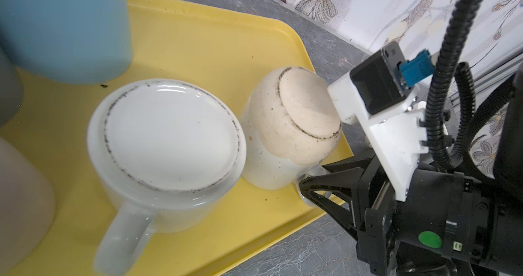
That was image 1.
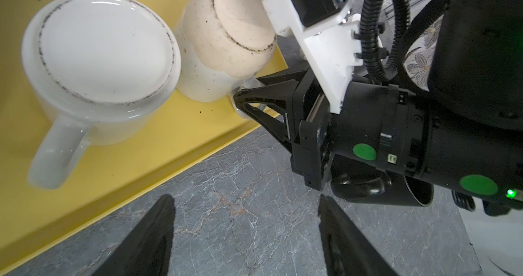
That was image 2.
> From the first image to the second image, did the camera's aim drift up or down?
down
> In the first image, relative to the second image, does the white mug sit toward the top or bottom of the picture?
bottom
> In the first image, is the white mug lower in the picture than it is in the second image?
yes
